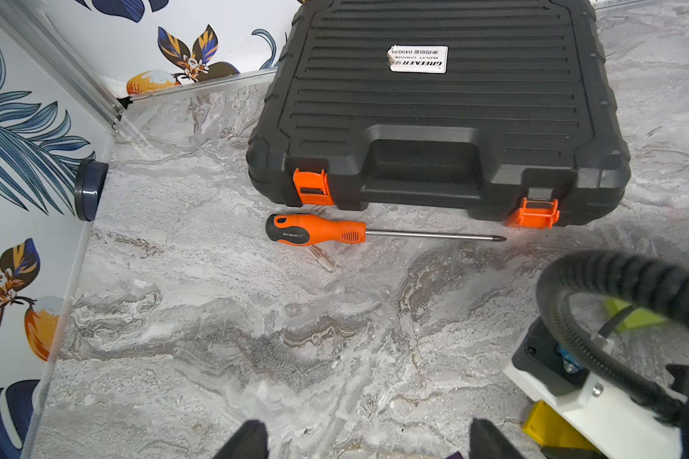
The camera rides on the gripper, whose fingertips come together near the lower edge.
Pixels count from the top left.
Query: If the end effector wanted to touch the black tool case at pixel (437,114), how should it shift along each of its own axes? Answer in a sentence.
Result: In the end effector's own frame, reaching the black tool case at pixel (437,114) takes a move of 70 mm to the right, 65 mm up and 285 mm forward.
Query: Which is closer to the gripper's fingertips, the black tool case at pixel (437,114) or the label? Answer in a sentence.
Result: If you compare the black tool case and the label, the one nearest the gripper jaws is the black tool case.
